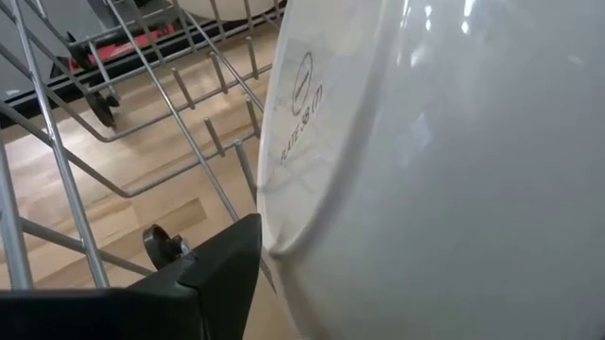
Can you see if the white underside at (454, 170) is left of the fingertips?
no

